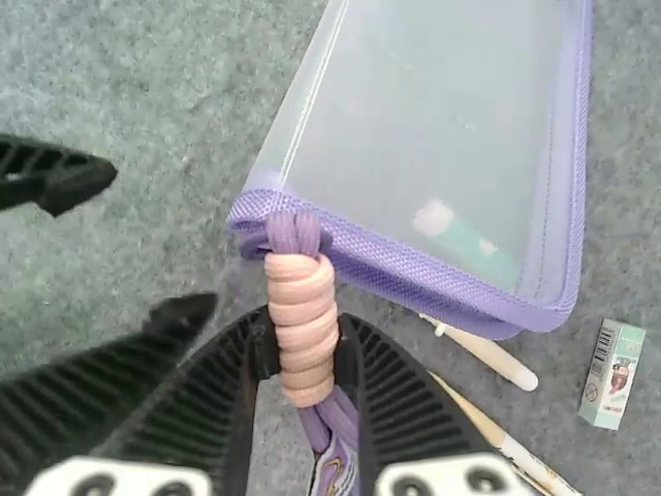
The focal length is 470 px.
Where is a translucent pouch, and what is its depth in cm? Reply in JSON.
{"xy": [444, 135], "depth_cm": 26.2}
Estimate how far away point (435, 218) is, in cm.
26.3
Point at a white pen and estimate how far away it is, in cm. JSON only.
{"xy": [485, 357], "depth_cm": 27.1}
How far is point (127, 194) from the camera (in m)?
0.254
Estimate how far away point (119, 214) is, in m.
0.254
